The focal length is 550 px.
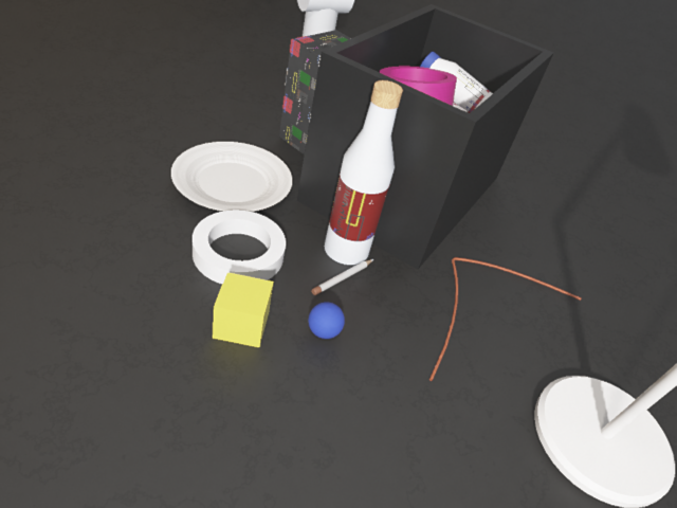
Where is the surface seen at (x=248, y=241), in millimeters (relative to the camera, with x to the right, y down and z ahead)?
(-116, -16, 701)

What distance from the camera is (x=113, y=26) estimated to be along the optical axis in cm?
108.1

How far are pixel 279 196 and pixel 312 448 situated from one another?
0.362 meters

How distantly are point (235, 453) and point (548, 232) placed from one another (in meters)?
0.579

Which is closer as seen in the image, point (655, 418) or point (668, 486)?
point (668, 486)

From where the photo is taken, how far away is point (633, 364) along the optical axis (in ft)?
2.183

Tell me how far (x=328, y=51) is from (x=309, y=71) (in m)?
0.155

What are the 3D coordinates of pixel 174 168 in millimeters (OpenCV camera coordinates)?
(-228, -118, 756)

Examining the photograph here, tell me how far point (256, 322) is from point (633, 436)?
40.6 cm

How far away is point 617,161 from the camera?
1052mm

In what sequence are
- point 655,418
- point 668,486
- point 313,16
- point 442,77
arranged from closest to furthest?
point 668,486
point 655,418
point 442,77
point 313,16

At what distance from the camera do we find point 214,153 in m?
0.809

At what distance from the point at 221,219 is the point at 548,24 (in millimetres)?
1360

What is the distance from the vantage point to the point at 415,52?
2.773 feet

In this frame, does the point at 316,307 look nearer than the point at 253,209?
Yes

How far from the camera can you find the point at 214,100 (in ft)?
3.101

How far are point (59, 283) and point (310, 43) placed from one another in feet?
1.528

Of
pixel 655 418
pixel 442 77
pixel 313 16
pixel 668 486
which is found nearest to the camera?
pixel 668 486

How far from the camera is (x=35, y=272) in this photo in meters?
0.603

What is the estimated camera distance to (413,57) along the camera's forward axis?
2.784ft

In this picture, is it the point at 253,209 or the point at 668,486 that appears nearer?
the point at 668,486

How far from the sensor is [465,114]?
0.582 meters

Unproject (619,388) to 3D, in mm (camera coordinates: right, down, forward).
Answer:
(313, 150, 609)
